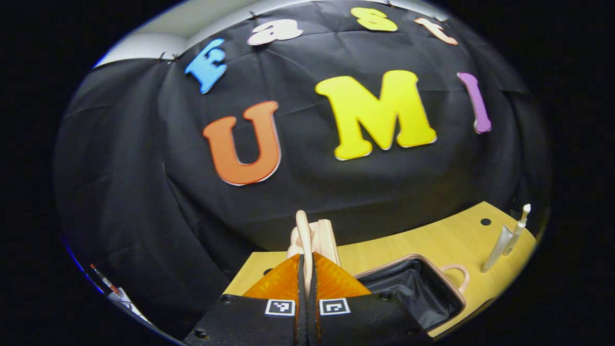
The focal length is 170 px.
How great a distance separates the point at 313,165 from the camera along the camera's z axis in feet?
1.591

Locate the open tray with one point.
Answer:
(420, 290)

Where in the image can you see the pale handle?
(304, 237)

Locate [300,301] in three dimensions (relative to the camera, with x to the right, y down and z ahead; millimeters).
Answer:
(-4, 74, 61)

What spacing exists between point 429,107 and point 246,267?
2.891 feet

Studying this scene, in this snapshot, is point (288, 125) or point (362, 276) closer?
point (362, 276)

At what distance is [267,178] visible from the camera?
517 mm

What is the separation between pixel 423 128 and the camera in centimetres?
40.3

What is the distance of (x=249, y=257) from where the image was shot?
0.560 meters

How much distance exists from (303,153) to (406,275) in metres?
0.490

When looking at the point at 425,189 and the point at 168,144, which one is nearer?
the point at 425,189

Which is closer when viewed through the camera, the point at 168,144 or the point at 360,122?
the point at 360,122

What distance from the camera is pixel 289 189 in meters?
0.512

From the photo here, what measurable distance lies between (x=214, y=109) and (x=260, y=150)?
26.9 cm

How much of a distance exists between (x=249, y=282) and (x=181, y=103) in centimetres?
84.5

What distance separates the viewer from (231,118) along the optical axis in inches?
19.56

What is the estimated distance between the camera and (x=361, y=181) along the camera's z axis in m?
0.470

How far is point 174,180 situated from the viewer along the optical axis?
21.15 inches

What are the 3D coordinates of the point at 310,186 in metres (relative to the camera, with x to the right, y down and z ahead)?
(0.008, 0.047, 0.500)
